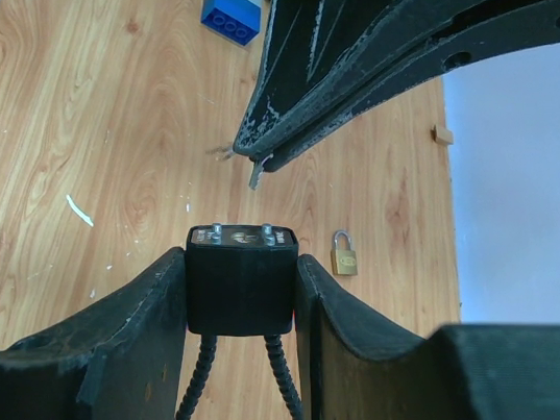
**What's the depth to the surface at column 321, row 302?**
Roughly 0.099 m.

**Need depth of the surface at column 411, row 18 from the camera.**
Roughly 0.134 m.

**Guess how far the surface at column 384, row 296 is from the lens.**
Roughly 0.607 m.

